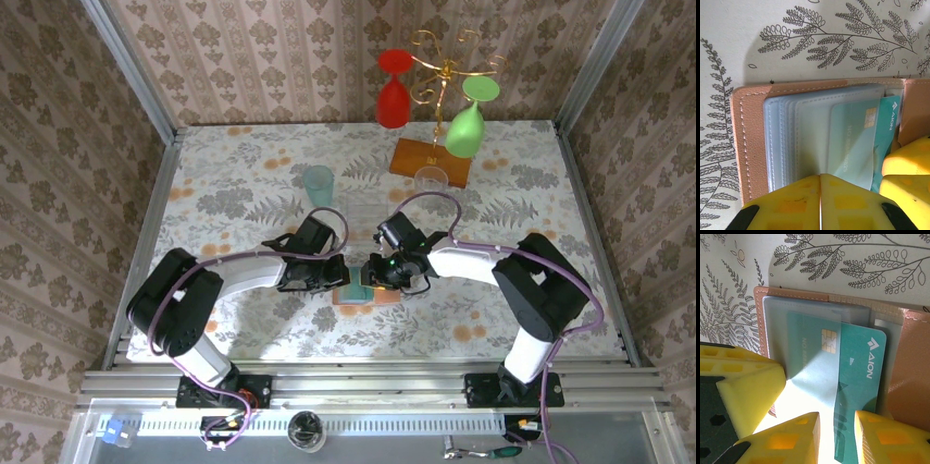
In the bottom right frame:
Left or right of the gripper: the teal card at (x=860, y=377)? I'd say right.
